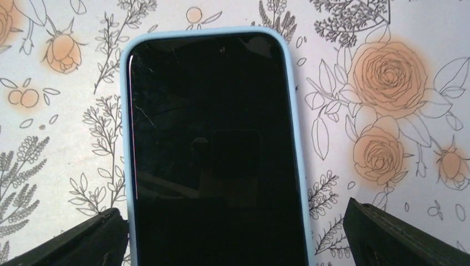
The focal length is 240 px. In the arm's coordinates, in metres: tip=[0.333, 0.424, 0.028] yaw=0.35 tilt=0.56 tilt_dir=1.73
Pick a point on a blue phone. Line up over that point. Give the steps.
Blue phone: at (216, 187)
Where the gripper would land: (238, 213)
Error right in the image ≈ -0.009 m
Error up in the image ≈ 0.012 m
Image right, in the arm's axes = (cos(yaw), sin(yaw)) = (cos(0.35), sin(0.35)) = (0.939, 0.343)
Image up, in the arm's axes = (-sin(yaw), cos(yaw)) = (-0.343, 0.939)
Move = error right * image right + error up * image up = -0.009 * (0.939, 0.343) + 0.012 * (-0.343, 0.939) = (-0.013, 0.008) m
New position = tip + move = (0.333, 0.424) + (-0.013, 0.008) = (0.320, 0.432) m
Distance to move = sqrt((-0.013)^2 + 0.008^2) = 0.015 m
Already lined up (within 0.02 m)? 0.015 < 0.02, so yes
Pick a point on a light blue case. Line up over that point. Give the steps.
Light blue case: at (235, 30)
Where the gripper would land: (238, 213)
Error right in the image ≈ -0.001 m
Error up in the image ≈ 0.084 m
Image right, in the arm's axes = (cos(yaw), sin(yaw)) = (cos(0.35), sin(0.35)) = (0.939, 0.343)
Image up, in the arm's axes = (-sin(yaw), cos(yaw)) = (-0.343, 0.939)
Move = error right * image right + error up * image up = -0.001 * (0.939, 0.343) + 0.084 * (-0.343, 0.939) = (-0.030, 0.079) m
New position = tip + move = (0.333, 0.424) + (-0.030, 0.079) = (0.303, 0.503) m
Distance to move = sqrt((-0.030)^2 + 0.079^2) = 0.085 m
Already lined up (within 0.02 m)? 0.085 >= 0.02, so no
